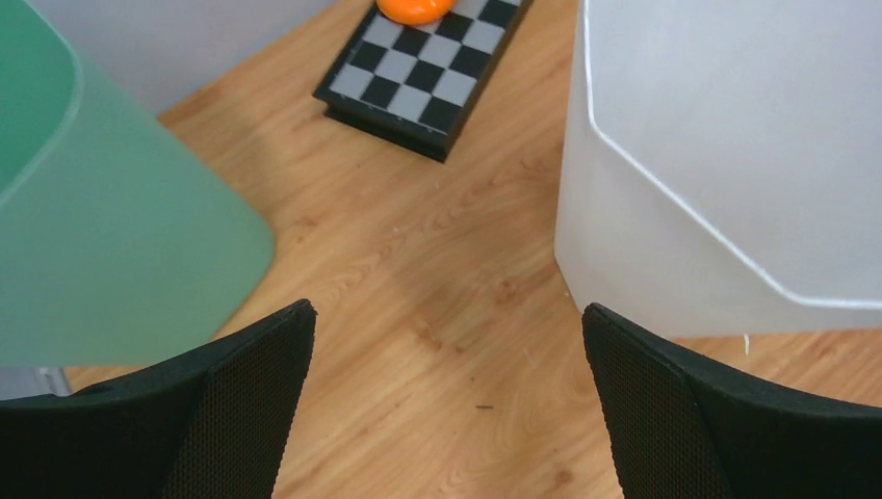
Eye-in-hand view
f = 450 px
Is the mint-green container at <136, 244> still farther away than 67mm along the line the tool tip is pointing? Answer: yep
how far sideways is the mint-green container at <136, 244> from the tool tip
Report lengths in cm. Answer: left by 20.4cm
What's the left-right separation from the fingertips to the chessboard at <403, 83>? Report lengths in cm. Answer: left by 5.5cm
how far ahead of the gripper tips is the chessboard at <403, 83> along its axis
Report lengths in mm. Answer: 362mm
